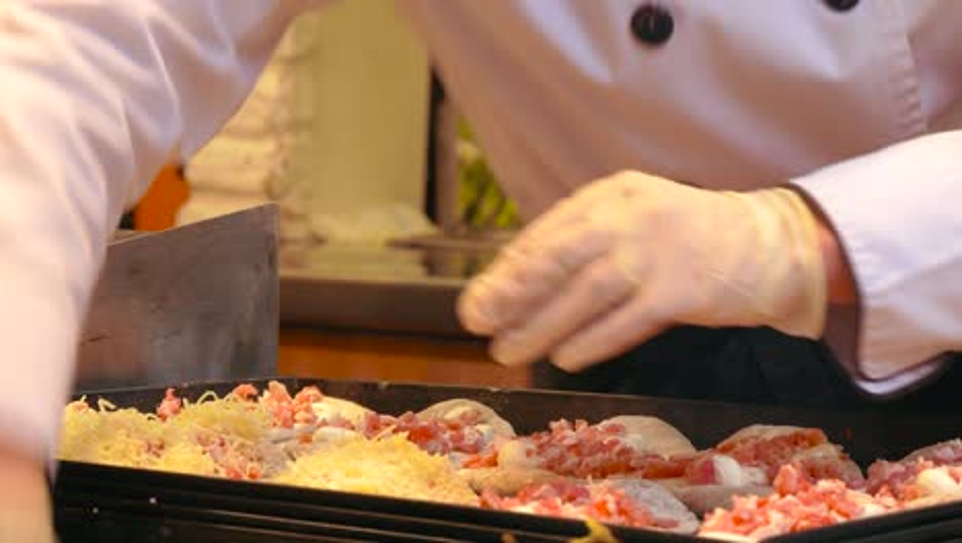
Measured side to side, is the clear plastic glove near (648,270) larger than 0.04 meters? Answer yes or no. yes
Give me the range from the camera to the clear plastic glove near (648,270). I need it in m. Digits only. 1.32
